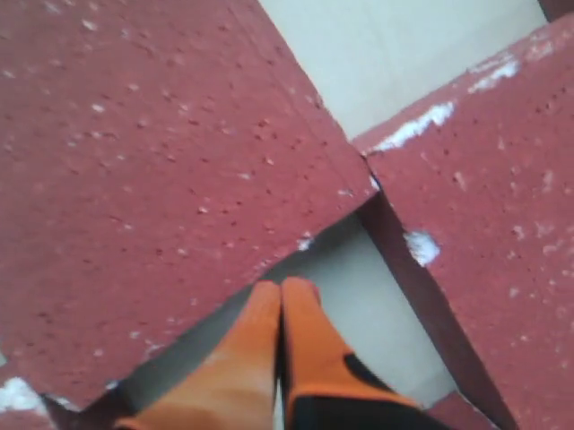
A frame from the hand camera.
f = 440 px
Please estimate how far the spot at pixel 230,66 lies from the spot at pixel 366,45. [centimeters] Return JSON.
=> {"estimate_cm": 8}
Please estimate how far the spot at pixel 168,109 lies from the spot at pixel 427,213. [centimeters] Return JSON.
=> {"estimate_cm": 9}
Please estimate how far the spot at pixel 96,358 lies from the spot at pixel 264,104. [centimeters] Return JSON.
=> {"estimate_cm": 9}
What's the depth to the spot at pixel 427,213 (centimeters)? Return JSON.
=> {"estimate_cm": 15}
